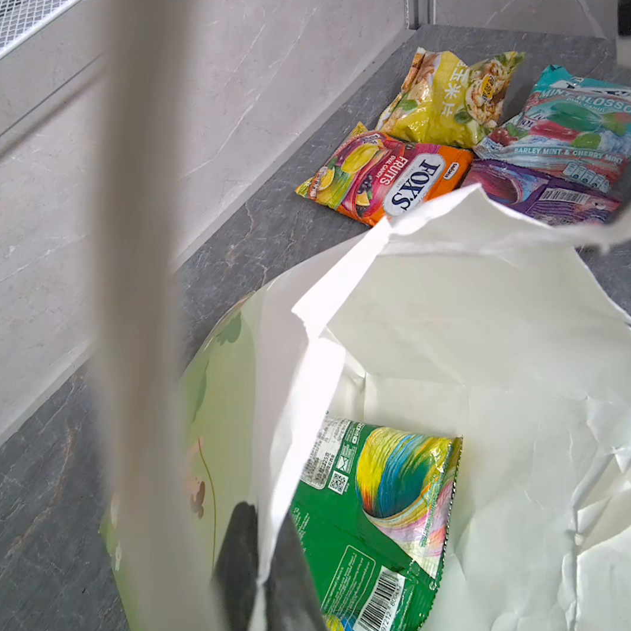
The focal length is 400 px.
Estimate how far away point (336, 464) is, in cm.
27.9
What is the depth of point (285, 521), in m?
0.09
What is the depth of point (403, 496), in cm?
25.4
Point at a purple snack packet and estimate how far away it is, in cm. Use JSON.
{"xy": [553, 199], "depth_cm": 37.4}
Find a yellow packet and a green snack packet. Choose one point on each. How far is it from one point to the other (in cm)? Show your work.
Yellow packet: pixel (446, 108), depth ≈ 46.2 cm
Green snack packet: pixel (375, 491), depth ≈ 26.2 cm
Difference in the image plane ≈ 35.6 cm
Depth difference = 46.2 − 26.2 = 20.0 cm
Distance = √(difference in the image plane² + depth difference²) = √(35.6² + 20.0²) = 40.8 cm
